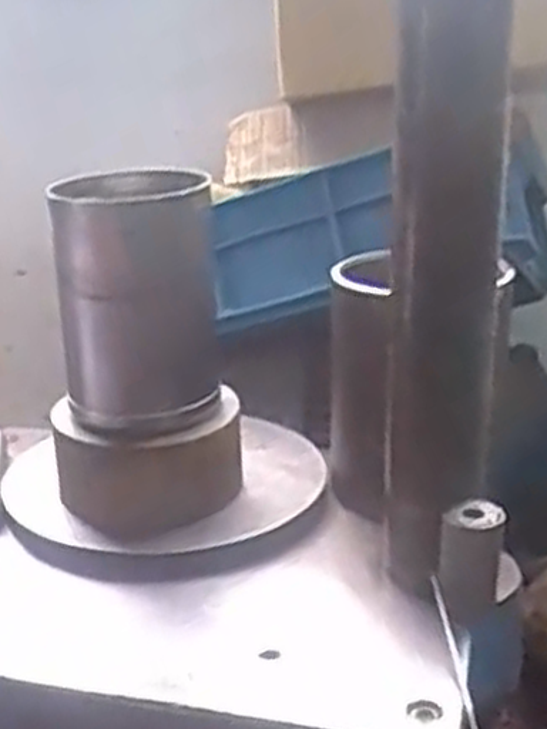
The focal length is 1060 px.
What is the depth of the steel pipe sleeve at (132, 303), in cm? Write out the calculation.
Edge pixels: (123, 170), (153, 436)
True size ≈ 20.2 cm
Size in the image = √((153 − 123)² + (436 − 170)²) = 268 px
Depth = focal length × true size ÷ size in the image = 1060 × 20.2 ÷ 268 = 79.9 cm
